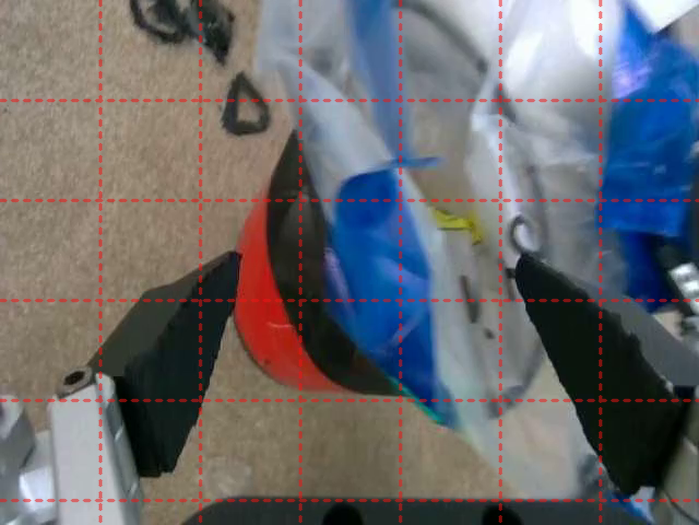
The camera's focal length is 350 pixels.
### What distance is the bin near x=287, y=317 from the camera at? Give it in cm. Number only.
27.4

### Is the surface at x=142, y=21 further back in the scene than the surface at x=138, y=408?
Yes

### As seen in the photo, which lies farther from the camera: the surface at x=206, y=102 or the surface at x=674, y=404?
surface at x=206, y=102

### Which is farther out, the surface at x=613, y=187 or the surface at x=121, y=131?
surface at x=121, y=131

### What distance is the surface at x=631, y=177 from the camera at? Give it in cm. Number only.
26.3

